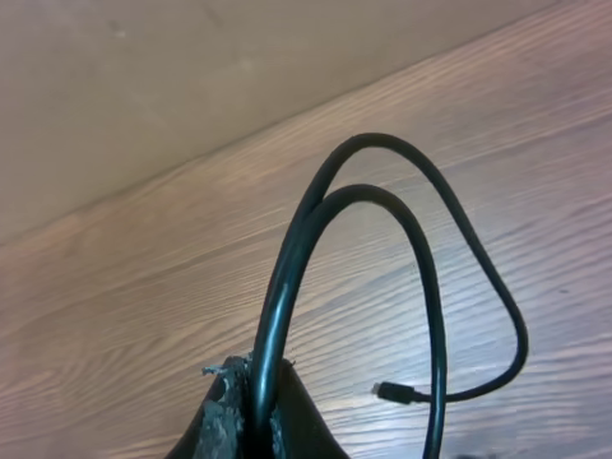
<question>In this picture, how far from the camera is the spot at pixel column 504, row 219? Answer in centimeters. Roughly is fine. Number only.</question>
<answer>45</answer>
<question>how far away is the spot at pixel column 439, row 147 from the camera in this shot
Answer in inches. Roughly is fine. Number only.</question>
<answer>20</answer>
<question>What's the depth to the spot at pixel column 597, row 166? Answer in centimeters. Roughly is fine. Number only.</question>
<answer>44</answer>
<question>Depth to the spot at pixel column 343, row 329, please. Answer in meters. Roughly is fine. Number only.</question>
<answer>0.45</answer>
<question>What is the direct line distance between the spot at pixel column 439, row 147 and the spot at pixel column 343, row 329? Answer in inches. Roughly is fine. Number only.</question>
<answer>9</answer>
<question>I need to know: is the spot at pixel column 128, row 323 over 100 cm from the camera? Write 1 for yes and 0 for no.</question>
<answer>0</answer>
